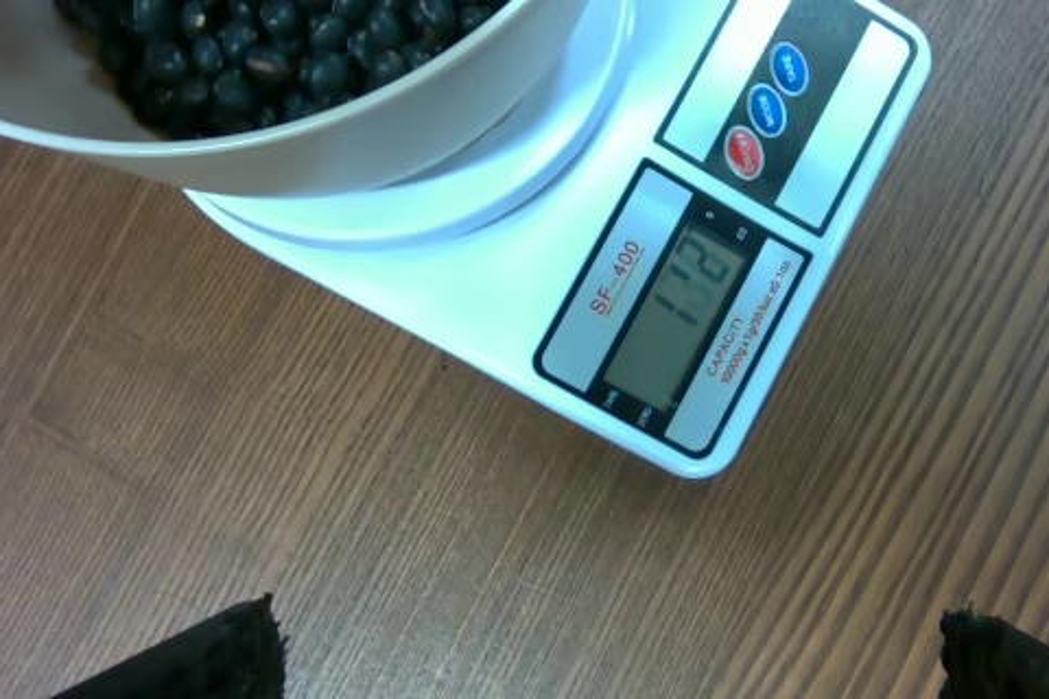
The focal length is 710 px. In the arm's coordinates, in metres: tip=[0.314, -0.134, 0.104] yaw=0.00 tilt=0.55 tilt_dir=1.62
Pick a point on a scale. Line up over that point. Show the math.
Scale: at (606, 254)
Spot straight below the gripper: (638, 545)
Error right in the image ≈ -0.009 m
Error up in the image ≈ 0.082 m
Image right, in the arm's axes = (cos(yaw), sin(yaw)) = (cos(0.00), sin(0.00)) = (1.000, 0.000)
Image up, in the arm's axes = (-sin(yaw), cos(yaw)) = (0.000, 1.000)
Move = error right × image right + error up × image up = -0.009 × (1.000, 0.000) + 0.082 × (0.000, 1.000) = (-0.009, 0.082) m
New position = tip + move = (0.314, -0.134) + (-0.009, 0.082) = (0.305, -0.052) m
Distance to move = √((-0.009)² + 0.082²) = 0.082 m
Lined up before moving (within 0.02 m)? 0.082 ≥ 0.02, so no
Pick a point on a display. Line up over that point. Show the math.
Display: at (682, 302)
Spot straight below the gripper: (638, 545)
Error right in the image ≈ 0.012 m
Error up in the image ≈ 0.070 m
Image right, in the arm's axes = (cos(yaw), sin(yaw)) = (cos(0.00), sin(0.00)) = (1.000, 0.000)
Image up, in the arm's axes = (-sin(yaw), cos(yaw)) = (0.000, 1.000)
Move = error right × image right + error up × image up = 0.012 × (1.000, 0.000) + 0.070 × (0.000, 1.000) = (0.012, 0.070) m
New position = tip + move = (0.314, -0.134) + (0.012, 0.070) = (0.326, -0.064) m
Distance to move = √(0.012² + 0.070²) = 0.071 m
Lined up before moving (within 0.02 m)? 0.071 ≥ 0.02, so no
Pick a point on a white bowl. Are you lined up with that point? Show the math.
White bowl: at (18, 84)
Spot straight below the gripper: (638, 545)
Error right in the image ≈ -0.131 m
Error up in the image ≈ 0.103 m
Image right, in the arm's axes = (cos(yaw), sin(yaw)) = (cos(0.00), sin(0.00)) = (1.000, 0.000)
Image up, in the arm's axes = (-sin(yaw), cos(yaw)) = (0.000, 1.000)
Move = error right × image right + error up × image up = -0.131 × (1.000, 0.000) + 0.103 × (0.000, 1.000) = (-0.131, 0.103) m
New position = tip + move = (0.314, -0.134) + (-0.131, 0.103) = (0.183, -0.031) m
Distance to move = √((-0.131)² + 0.103²) = 0.167 m
Lined up (within 0.02 m)? 0.167 ≥ 0.02, so no
